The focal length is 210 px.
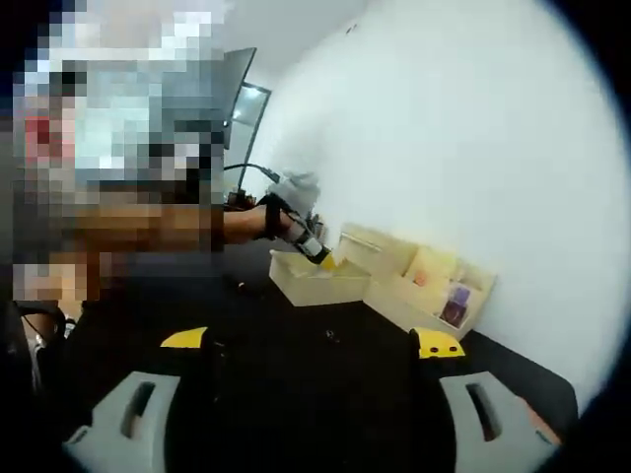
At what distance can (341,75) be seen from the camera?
971mm

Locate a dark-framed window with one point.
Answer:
(248, 108)

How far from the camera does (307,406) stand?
0.14m

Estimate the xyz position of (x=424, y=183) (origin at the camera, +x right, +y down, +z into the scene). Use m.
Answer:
(0.326, -0.154, 0.541)

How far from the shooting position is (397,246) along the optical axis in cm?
43.4

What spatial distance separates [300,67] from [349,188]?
170.3 cm

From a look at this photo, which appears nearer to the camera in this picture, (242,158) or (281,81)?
(281,81)

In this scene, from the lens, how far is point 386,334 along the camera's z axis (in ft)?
1.00

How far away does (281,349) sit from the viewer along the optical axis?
0.723ft

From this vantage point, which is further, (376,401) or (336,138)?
(336,138)

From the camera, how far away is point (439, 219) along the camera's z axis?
0.49m

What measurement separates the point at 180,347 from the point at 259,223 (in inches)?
9.53

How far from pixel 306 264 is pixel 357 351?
0.25m

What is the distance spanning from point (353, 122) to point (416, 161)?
0.42m

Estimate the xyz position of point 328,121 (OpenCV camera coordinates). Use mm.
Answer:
(83, -626, 1020)

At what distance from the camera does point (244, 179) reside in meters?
2.46

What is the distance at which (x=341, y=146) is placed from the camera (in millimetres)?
904

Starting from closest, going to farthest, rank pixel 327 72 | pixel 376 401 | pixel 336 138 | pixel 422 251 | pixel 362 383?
pixel 376 401 < pixel 362 383 < pixel 422 251 < pixel 336 138 < pixel 327 72
